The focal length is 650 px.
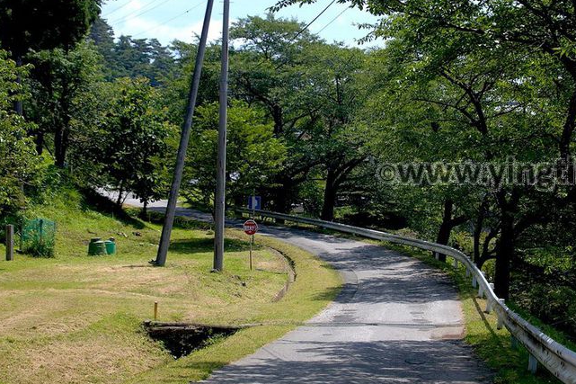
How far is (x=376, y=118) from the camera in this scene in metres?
31.1

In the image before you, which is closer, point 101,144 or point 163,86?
point 101,144

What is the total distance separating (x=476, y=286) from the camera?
2119 cm

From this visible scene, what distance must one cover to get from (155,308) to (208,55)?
35.0 m

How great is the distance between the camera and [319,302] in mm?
20223

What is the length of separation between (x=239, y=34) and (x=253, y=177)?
56.4 ft

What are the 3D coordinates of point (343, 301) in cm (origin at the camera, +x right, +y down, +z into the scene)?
(173, 339, 2037)

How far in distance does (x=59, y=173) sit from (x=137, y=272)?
48.8ft

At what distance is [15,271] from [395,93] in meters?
15.5

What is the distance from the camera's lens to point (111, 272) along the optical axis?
2414 cm

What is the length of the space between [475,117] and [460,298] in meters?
6.13

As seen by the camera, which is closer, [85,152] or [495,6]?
[495,6]

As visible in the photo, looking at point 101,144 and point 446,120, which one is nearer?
point 446,120

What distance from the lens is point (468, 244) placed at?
113 feet

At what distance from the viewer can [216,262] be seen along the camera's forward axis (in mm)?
25526

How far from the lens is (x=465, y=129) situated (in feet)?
67.3

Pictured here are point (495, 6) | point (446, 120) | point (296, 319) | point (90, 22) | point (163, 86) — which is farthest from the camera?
point (163, 86)

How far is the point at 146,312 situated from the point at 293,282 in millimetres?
9818

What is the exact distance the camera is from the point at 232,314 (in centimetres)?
1757

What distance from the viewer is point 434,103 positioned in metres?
22.6

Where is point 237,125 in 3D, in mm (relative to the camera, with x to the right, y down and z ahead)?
(-2766, -3672, 35896)

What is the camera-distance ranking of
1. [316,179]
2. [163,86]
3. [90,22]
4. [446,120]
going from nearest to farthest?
1. [446,120]
2. [90,22]
3. [316,179]
4. [163,86]

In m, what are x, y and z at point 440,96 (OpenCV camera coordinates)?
(5.48, -3.42, 23.22)
